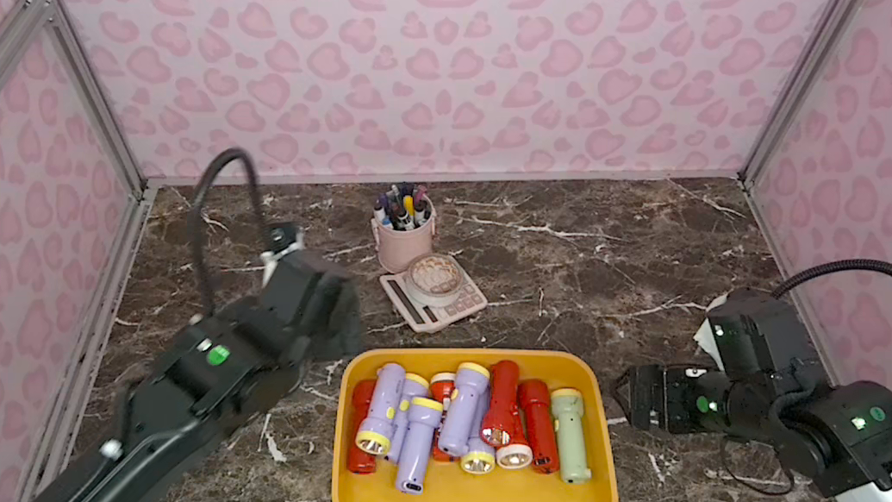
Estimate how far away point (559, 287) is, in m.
1.074
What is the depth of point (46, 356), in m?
0.996
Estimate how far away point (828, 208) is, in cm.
106.3
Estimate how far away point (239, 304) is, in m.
0.685
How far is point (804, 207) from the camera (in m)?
1.129
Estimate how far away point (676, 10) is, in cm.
101.2
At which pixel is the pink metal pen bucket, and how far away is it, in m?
(401, 253), 1.066 m
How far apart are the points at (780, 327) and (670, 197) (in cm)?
70.6
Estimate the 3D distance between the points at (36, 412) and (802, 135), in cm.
133.2
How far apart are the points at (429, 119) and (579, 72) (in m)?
0.272
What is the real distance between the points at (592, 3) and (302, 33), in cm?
45.9
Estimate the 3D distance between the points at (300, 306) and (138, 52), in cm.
73.1
